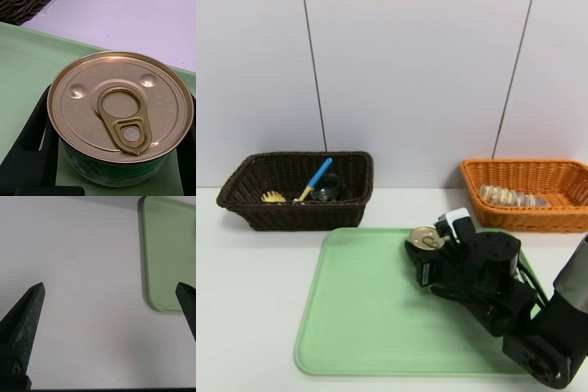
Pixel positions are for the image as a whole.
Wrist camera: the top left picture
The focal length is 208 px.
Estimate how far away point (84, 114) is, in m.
0.097
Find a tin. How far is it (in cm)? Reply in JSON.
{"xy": [119, 107], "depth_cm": 9.9}
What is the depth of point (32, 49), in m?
0.181
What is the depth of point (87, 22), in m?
0.206
